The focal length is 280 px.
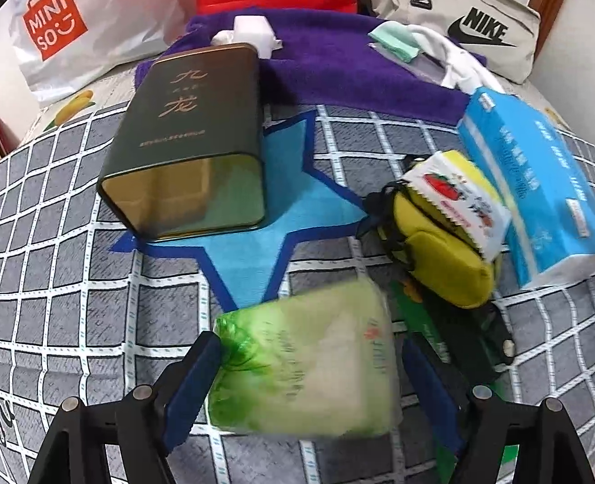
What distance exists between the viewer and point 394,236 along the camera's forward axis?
12.3 centimetres

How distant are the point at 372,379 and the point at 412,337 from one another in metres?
0.02

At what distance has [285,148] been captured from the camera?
18.5 cm

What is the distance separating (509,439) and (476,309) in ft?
0.30

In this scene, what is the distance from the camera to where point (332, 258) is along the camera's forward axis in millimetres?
149

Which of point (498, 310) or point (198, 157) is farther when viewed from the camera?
point (498, 310)

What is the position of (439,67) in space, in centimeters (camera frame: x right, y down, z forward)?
(17.4, -22.6, 26.8)

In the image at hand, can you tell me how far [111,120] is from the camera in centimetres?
18.6

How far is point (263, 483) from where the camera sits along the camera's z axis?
0.09 metres

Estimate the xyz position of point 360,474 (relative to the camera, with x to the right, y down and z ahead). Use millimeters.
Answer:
(29, 109, 95)

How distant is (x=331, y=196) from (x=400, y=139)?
0.282ft

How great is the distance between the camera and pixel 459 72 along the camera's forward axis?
0.21m

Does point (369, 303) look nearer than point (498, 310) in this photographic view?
Yes

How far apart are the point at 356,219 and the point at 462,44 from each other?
1.249 ft

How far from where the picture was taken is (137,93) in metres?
0.13

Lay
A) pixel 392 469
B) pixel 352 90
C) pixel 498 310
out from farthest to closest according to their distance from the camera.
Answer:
1. pixel 352 90
2. pixel 498 310
3. pixel 392 469

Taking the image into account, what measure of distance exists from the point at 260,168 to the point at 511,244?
17.1 cm

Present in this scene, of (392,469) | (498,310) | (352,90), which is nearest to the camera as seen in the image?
(392,469)

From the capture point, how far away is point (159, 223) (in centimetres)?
13.8

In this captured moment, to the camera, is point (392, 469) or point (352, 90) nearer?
point (392, 469)

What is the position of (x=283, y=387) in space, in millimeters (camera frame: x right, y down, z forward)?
(-6, 54, 93)

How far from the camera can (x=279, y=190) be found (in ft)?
0.55

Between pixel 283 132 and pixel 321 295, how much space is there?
5.27 inches
